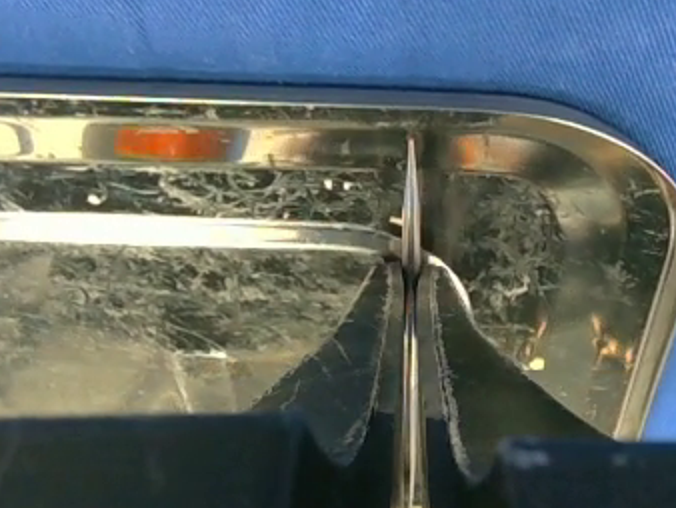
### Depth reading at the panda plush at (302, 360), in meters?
I can't spot any panda plush.

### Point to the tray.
(653, 301)

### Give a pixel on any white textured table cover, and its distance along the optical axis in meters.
I can't find the white textured table cover in this picture.

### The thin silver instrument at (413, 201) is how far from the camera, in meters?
About 0.130m.

